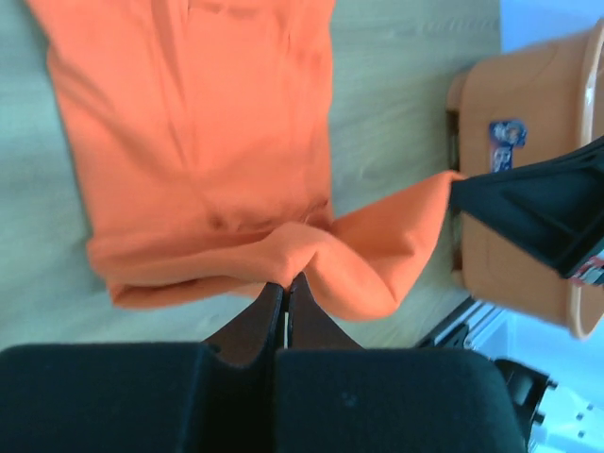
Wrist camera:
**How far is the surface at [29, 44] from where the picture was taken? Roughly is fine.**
It's 21 cm away.

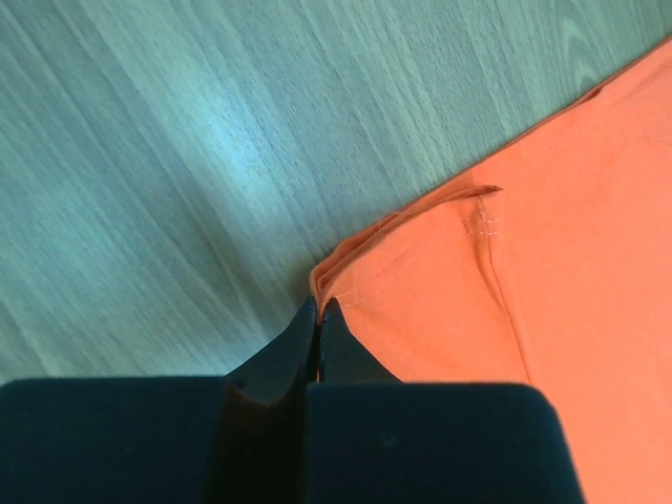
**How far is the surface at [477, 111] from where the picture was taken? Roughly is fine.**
It's 20 cm away.

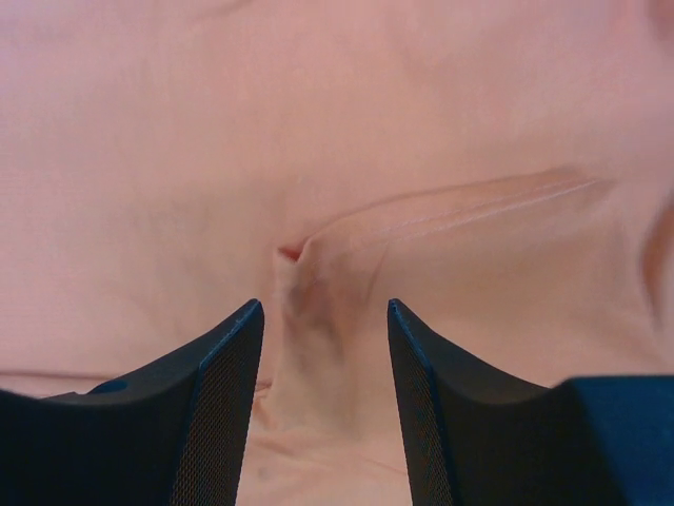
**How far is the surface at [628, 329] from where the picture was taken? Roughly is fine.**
It's 19 cm away.

